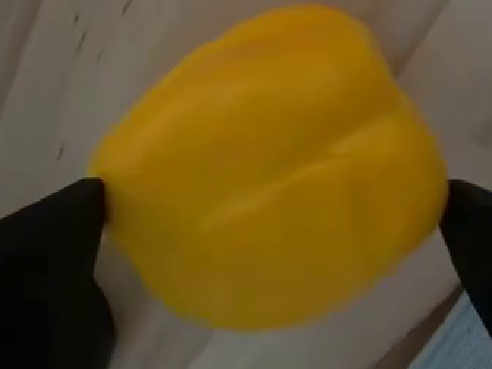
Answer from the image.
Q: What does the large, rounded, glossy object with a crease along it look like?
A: A yellow bell pepper
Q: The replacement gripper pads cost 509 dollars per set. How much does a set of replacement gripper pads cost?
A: 509 dollars
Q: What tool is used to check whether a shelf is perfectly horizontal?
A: A spirit level
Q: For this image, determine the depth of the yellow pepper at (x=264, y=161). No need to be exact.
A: Approx. 96 millimetres
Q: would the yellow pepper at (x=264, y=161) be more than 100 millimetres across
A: No
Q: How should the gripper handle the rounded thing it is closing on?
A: Grip it gently from both sides so it doesn't get squashed or slip.
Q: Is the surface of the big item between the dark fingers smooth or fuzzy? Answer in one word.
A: Smooth
